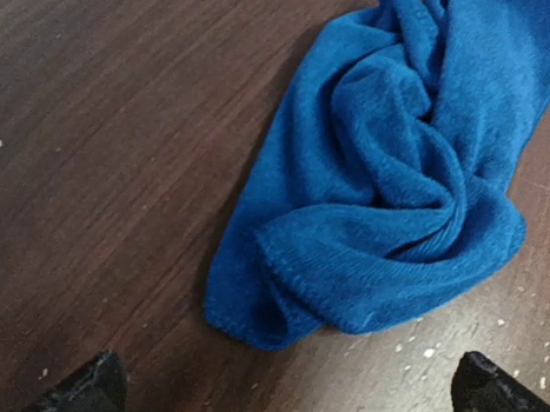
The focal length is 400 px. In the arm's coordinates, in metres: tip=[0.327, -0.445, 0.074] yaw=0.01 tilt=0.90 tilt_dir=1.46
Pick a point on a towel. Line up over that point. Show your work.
Towel: at (373, 213)
Spot straight below the gripper: (265, 372)
Gap right in the picture: about 0.037 m
Gap up in the picture: about 0.059 m
Picture right, in the arm's axes = (cos(yaw), sin(yaw)) = (cos(0.01), sin(0.01)) = (1.000, 0.010)
Picture up, in the arm's axes = (-sin(yaw), cos(yaw)) = (-0.010, 1.000)
Move = gap right * picture right + gap up * picture up = 0.037 * (1.000, 0.010) + 0.059 * (-0.010, 1.000) = (0.036, 0.059) m
Target = tip + move = (0.327, -0.445) + (0.036, 0.059) = (0.363, -0.386) m
Length of the move = sqrt(0.036^2 + 0.059^2) = 0.069 m
Lined up already (within 0.02 m)? 0.069 >= 0.02, so no
